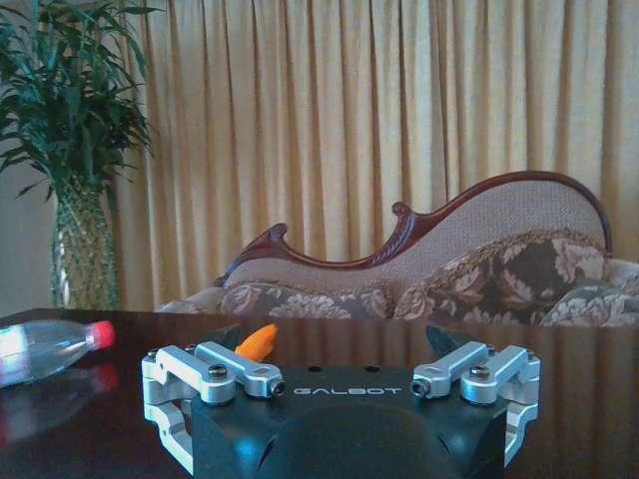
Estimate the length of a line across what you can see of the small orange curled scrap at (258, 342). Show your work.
Real span ~ 3.0 cm
Opposite edges: (251, 334), (268, 354)
Apparent span = sqrt((268 - 251)**2 + (354 - 334)**2) = 26 px
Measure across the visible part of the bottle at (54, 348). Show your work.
Real span ~ 5.8 cm
Opposite edges: (49, 320), (59, 370)
Apparent span = sqrt((59 - 49)**2 + (370 - 320)**2) = 51 px
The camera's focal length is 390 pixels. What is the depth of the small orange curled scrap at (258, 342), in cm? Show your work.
Depth = focal length * real span / apparent span = 390 * 3.0 / 26 = 45.0 cm
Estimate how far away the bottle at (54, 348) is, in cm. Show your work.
Depth = focal length * real span / apparent span = 390 * 5.8 / 51 = 44.4 cm
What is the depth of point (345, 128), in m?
2.237
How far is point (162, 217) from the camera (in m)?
2.570
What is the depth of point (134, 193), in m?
2.581
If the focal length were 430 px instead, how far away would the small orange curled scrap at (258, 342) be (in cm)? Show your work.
Depth = focal length * real span / apparent span = 430 * 3.0 / 26 = 49.6 cm
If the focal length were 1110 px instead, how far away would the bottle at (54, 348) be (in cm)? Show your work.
Depth = focal length * real span / apparent span = 1110 * 5.8 / 51 = 126.2 cm
